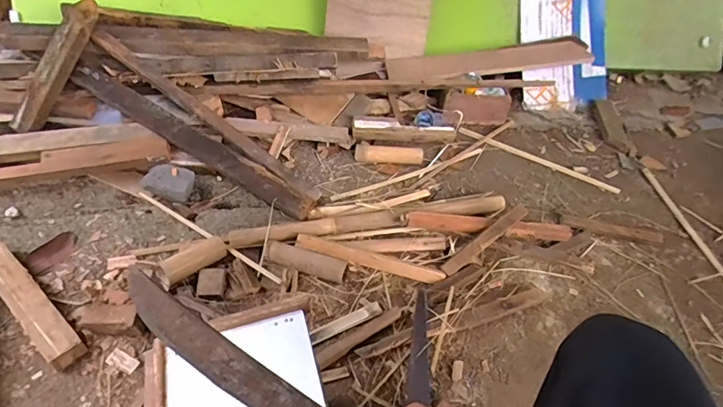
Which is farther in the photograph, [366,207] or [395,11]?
[395,11]

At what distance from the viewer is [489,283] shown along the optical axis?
3.399ft

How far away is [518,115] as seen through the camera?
57.29 inches

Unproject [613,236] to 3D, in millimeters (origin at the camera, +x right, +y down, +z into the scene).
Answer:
(673, 87, 1207)

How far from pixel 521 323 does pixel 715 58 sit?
201.6 cm

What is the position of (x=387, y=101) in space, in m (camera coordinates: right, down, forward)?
(0.081, -0.312, 1.386)

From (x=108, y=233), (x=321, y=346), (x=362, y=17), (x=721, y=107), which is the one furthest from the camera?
(x=721, y=107)

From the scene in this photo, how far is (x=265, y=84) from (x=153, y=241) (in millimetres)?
521

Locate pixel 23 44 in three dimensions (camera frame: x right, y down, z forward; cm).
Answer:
(-84.6, -39.8, 112.9)

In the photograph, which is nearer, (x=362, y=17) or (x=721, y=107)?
(x=362, y=17)

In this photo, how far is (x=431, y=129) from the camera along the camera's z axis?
126.5 centimetres

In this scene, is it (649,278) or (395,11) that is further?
(395,11)

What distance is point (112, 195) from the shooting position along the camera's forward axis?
1.138 metres

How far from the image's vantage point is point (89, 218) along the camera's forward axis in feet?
3.486

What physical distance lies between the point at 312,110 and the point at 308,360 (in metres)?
0.883

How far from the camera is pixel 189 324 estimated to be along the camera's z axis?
1.078ft

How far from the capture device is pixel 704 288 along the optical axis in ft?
3.692

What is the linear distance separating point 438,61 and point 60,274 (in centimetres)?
111.8

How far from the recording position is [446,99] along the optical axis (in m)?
1.356

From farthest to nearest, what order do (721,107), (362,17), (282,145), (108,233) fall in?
(721,107) → (362,17) → (282,145) → (108,233)

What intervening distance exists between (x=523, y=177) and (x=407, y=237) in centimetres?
43.1

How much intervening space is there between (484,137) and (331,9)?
0.600 meters

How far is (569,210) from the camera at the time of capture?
1.219 m
